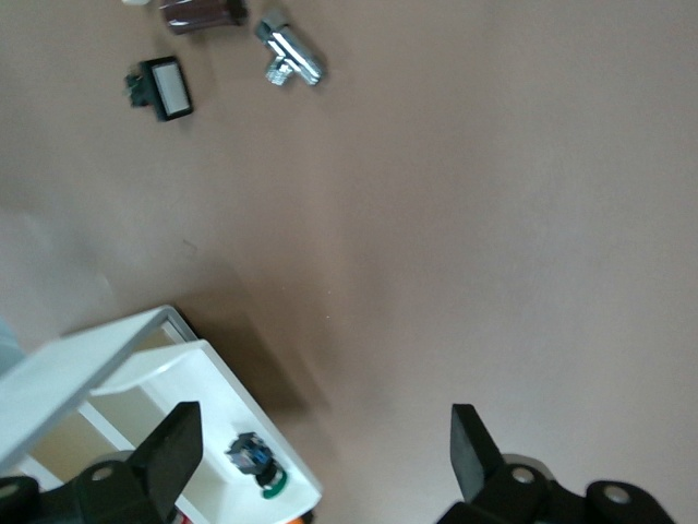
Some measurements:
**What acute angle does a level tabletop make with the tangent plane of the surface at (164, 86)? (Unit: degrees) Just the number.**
75

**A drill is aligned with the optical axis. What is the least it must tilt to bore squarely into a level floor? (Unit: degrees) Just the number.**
39

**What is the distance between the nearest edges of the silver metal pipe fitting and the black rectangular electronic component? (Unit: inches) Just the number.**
3.8

